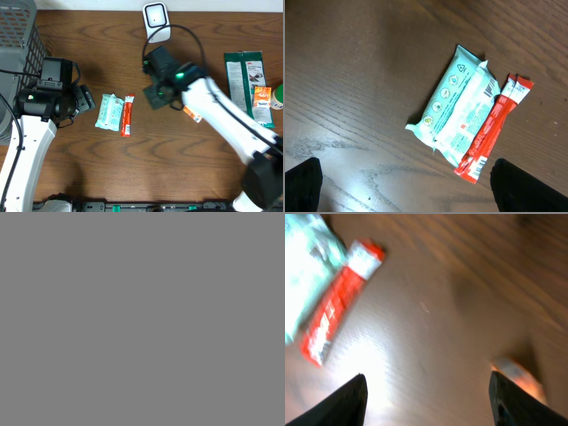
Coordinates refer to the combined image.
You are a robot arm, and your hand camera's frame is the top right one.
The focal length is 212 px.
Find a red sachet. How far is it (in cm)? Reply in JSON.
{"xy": [490, 131], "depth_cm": 27.2}
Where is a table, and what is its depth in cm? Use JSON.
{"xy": [324, 75], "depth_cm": 25.5}
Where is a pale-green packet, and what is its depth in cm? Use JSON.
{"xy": [458, 104], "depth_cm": 25.3}
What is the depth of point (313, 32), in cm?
24.8
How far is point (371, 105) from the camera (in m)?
0.265
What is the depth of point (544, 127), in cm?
29.8
